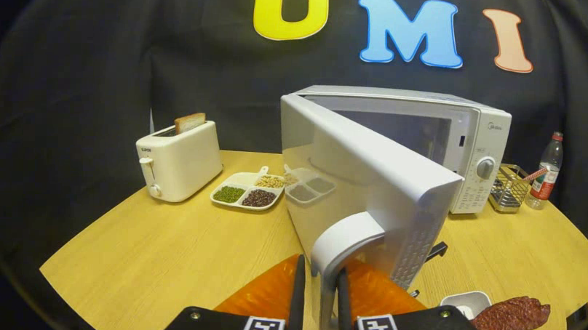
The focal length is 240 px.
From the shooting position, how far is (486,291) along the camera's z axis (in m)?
0.205

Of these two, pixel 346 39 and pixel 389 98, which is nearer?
pixel 389 98

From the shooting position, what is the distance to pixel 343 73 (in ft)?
2.380

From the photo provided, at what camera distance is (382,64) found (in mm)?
674

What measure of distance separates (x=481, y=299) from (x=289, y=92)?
2.692 ft

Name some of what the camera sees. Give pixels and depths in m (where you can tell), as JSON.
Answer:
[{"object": "small white dish", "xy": [463, 304], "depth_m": 0.199}, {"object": "white door handle", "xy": [345, 234], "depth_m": 0.119}, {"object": "clear plastic box", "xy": [311, 186]}, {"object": "swung-open white microwave door", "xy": [369, 182], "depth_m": 0.124}]

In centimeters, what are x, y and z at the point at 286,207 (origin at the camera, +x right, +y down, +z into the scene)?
(-1.7, 10.0, 48.5)

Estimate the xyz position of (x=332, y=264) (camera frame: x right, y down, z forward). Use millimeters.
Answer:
(19, 59, 111)

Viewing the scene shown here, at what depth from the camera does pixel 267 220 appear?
447 mm

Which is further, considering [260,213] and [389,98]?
[260,213]

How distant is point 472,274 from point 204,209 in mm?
529

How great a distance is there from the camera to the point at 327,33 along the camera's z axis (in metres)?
0.687

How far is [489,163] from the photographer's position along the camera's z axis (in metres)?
0.318

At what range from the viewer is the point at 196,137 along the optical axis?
0.538 m

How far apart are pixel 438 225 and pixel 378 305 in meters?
0.055

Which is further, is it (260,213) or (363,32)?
(363,32)

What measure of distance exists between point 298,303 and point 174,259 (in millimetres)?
355

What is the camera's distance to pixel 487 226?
33.5cm
